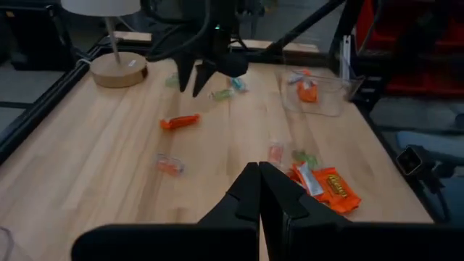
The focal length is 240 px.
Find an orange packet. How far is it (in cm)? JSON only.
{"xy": [338, 196], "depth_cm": 38.6}
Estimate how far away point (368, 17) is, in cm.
142.9
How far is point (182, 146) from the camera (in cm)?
45.9
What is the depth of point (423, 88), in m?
1.718
